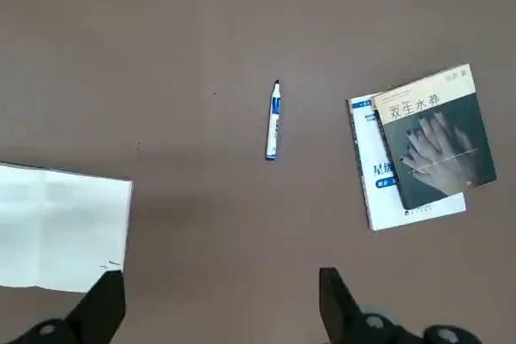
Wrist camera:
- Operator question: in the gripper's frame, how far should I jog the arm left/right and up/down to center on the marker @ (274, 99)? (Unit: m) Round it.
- You'd move 0.06 m to the right and 0.10 m up.
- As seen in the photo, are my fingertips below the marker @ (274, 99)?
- Yes.
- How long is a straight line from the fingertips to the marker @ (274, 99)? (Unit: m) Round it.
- About 0.44 m straight-line.
